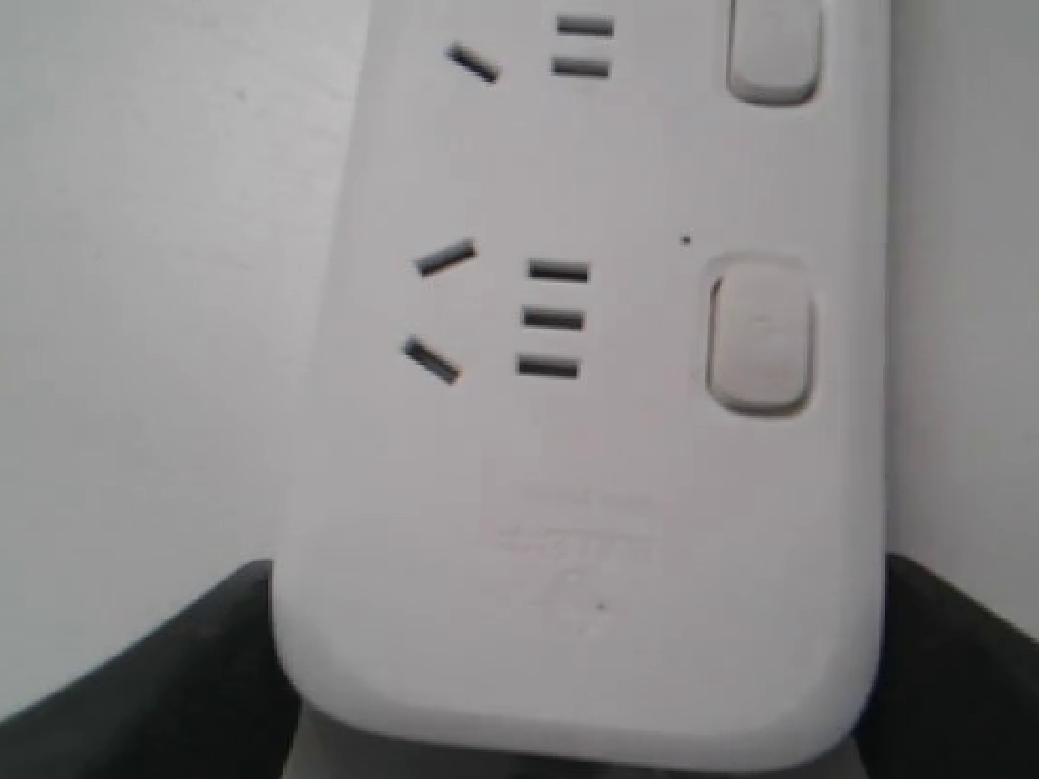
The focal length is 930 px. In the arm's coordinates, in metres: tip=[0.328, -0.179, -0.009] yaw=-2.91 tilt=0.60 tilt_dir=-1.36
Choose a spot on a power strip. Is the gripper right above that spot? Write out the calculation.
Power strip: at (585, 523)
Where the gripper would land: (581, 663)
Offset right in the picture ≈ 0.001 m
Offset up in the picture ≈ 0.015 m
Picture right, in the arm's axes = (cos(yaw), sin(yaw)) = (cos(-2.91), sin(-2.91)) = (-0.973, -0.230)
Picture up, in the arm's axes = (-sin(yaw), cos(yaw)) = (0.230, -0.973)
Move = offset right × picture right + offset up × picture up = 0.001 × (-0.973, -0.230) + 0.015 × (0.230, -0.973) = (0.002, -0.015) m
Target = tip + move = (0.328, -0.179) + (0.002, -0.015) = (0.330, -0.194) m
Length of the move = √(0.002² + (-0.015)²) = 0.015 m
Lined up (within 0.02 m)? 0.015 < 0.02, so yes
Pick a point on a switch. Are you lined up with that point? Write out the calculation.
Switch: at (775, 33)
Where the gripper would land: (581, 663)
Offset right in the picture ≈ 0.027 m
Offset up in the picture ≈ 0.084 m
Picture right, in the arm's axes = (cos(yaw), sin(yaw)) = (cos(-2.91), sin(-2.91)) = (-0.973, -0.230)
Picture up, in the arm's axes = (-sin(yaw), cos(yaw)) = (0.230, -0.973)
Move = offset right × picture right + offset up × picture up = 0.027 × (-0.973, -0.230) + 0.084 × (0.230, -0.973) = (-0.007, -0.088) m
Target = tip + move = (0.328, -0.179) + (-0.007, -0.088) = (0.321, -0.267) m
Length of the move = √((-0.007)² + (-0.088)²) = 0.088 m
Lined up (within 0.02 m)? 0.088 ≥ 0.02, so no
